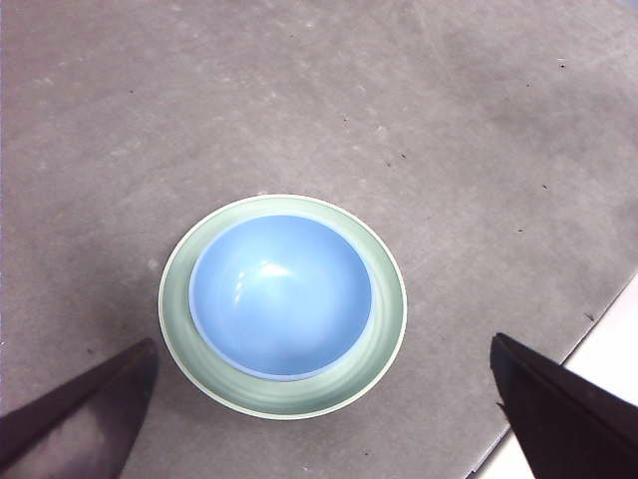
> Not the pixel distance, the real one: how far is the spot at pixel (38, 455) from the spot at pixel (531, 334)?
41.3cm
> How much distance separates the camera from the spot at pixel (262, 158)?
48.0cm
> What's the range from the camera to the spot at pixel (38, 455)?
7.9cm
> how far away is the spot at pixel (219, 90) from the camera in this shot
52.7cm
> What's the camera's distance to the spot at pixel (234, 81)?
54.0cm
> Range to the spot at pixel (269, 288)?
38.9cm
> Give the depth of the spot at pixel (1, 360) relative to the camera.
33.2cm
